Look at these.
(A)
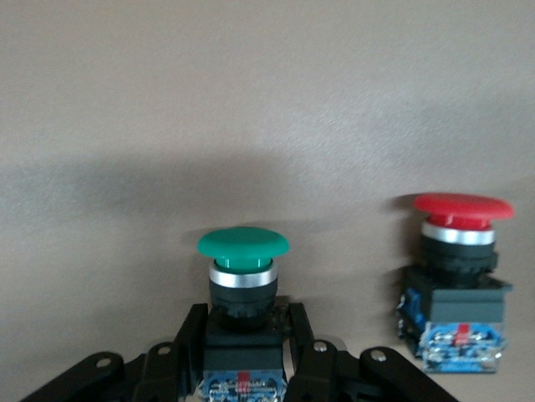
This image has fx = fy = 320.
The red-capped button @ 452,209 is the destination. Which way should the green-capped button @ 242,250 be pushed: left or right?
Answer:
right
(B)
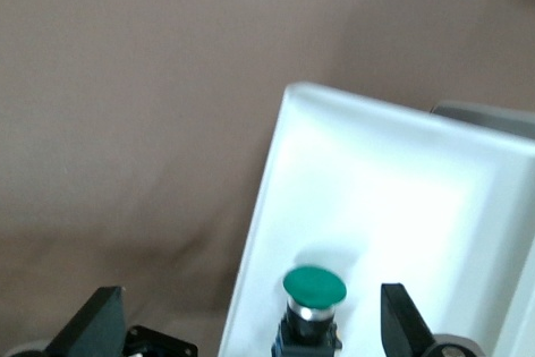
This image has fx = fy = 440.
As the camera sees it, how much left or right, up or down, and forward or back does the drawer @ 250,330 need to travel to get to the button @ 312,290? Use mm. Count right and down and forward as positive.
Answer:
+36, -31, -19
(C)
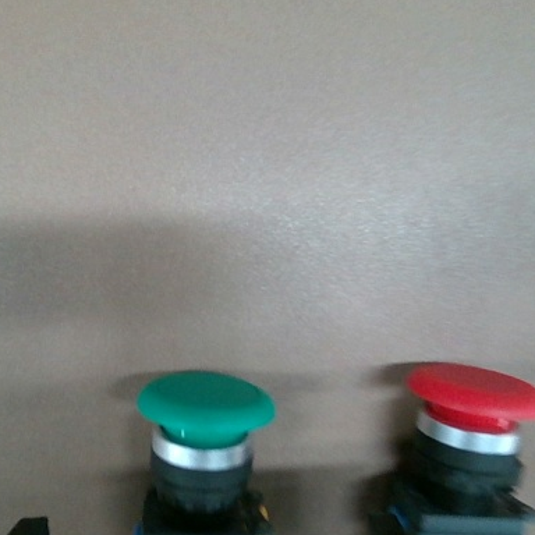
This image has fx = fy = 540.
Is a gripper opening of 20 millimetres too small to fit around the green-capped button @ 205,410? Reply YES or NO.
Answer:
YES
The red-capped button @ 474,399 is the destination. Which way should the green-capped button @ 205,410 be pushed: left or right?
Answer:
right
